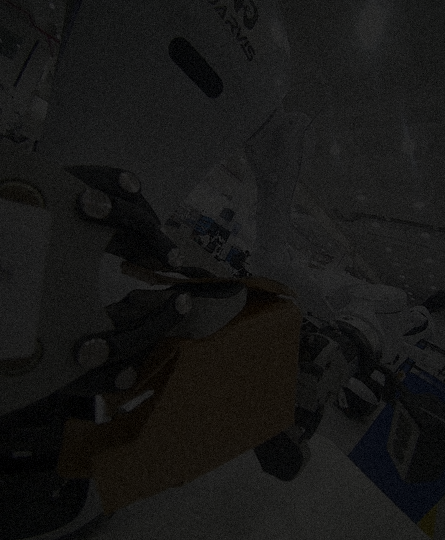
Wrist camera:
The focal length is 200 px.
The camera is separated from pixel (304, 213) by 249.1 inches.
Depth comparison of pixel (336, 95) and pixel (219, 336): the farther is pixel (336, 95).
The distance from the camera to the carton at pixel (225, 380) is 4.3 inches.
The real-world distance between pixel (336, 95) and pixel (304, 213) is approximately 123.2 inches.
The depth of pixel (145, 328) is 2.7 inches.
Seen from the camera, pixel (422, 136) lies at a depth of 130.2 inches.
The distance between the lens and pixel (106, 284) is 13.6 inches.
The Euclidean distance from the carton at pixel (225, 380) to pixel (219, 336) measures 1.0 inches.
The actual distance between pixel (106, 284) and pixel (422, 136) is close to 209.5 inches.
